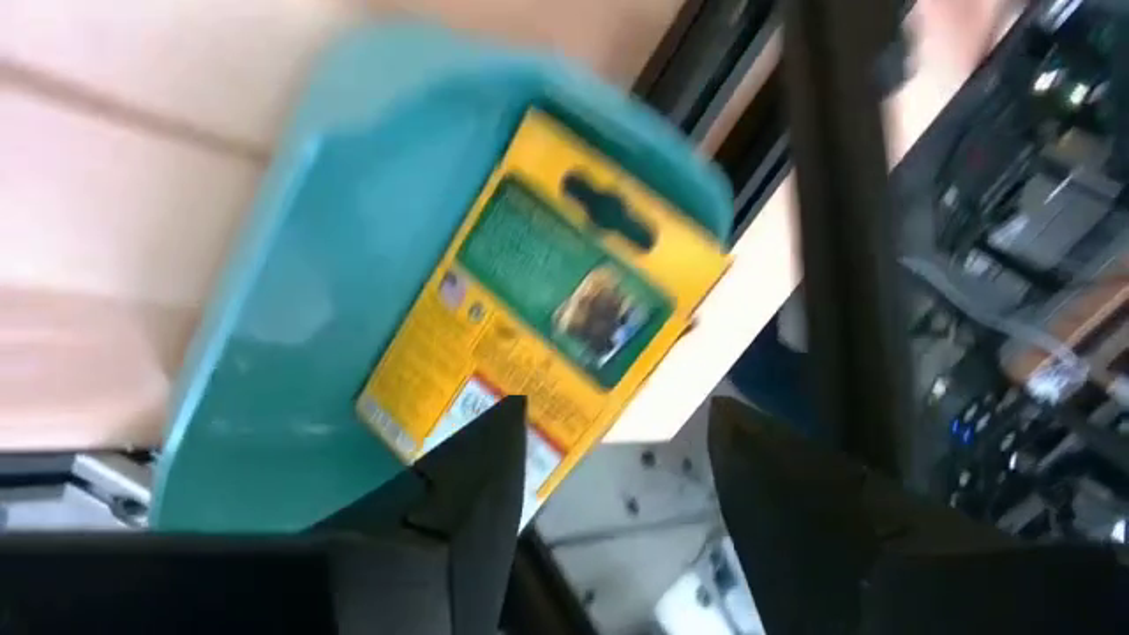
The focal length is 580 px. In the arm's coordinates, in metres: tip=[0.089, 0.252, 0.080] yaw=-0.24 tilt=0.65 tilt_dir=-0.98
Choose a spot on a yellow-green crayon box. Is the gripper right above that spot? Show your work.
Yellow-green crayon box: at (567, 288)
Going straight down, the gripper lands at: (442, 186)
Gap right in the image ≈ 0.020 m
Gap up in the image ≈ -0.019 m
Image right, in the arm's axes = (cos(yaw), sin(yaw)) = (cos(-0.24), sin(-0.24)) = (0.971, -0.238)
Image up, in the arm's axes = (-sin(yaw), cos(yaw)) = (0.238, 0.971)
Move = gap right × image right + gap up × image up = 0.020 × (0.971, -0.238) + (-0.019) × (0.238, 0.971) = (0.015, -0.023) m
Target = tip + move = (0.089, 0.252) + (0.015, -0.023) = (0.104, 0.229) m
Distance to move = √(0.015² + (-0.023)²) = 0.027 m
Lined up (within 0.02 m)? 0.027 ≥ 0.02, so no
